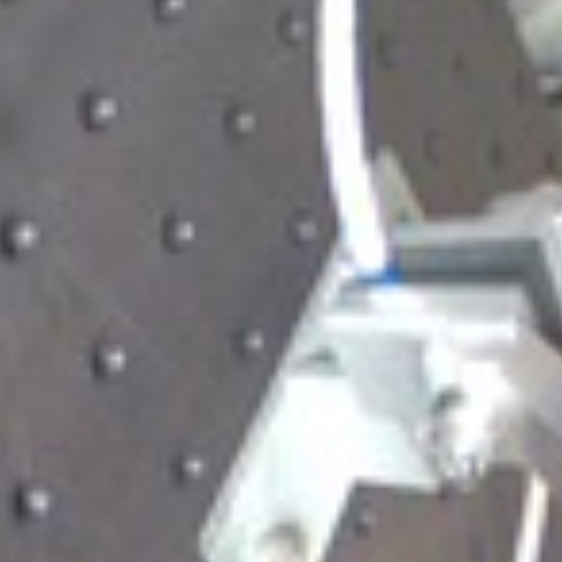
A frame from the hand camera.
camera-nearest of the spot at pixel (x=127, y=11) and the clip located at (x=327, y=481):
the spot at pixel (x=127, y=11)
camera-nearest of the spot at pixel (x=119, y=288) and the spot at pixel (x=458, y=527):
the spot at pixel (x=119, y=288)
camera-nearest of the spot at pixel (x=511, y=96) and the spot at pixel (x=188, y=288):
the spot at pixel (x=188, y=288)
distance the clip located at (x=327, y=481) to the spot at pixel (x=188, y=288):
5 centimetres
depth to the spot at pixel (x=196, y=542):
16 centimetres
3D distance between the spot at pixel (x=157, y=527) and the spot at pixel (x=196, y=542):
1 centimetre
